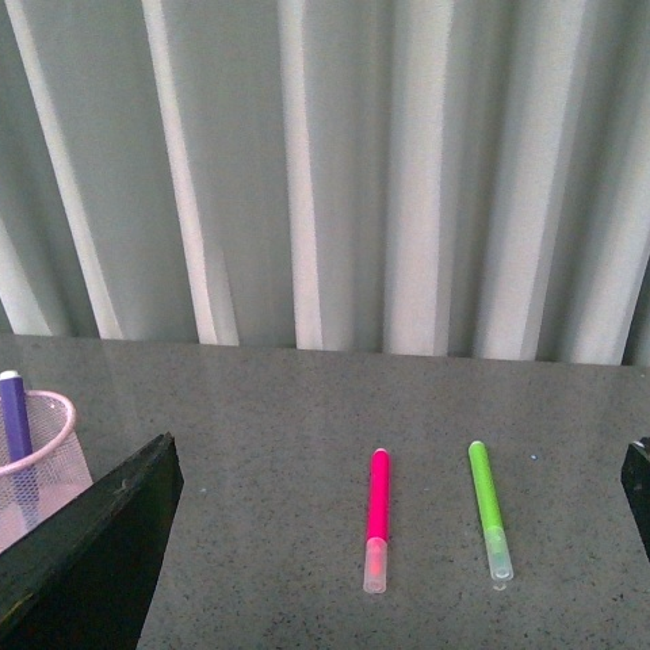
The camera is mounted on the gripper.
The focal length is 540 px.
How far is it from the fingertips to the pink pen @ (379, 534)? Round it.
33 cm.
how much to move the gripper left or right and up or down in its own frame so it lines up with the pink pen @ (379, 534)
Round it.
1 cm to the right, 27 cm down.
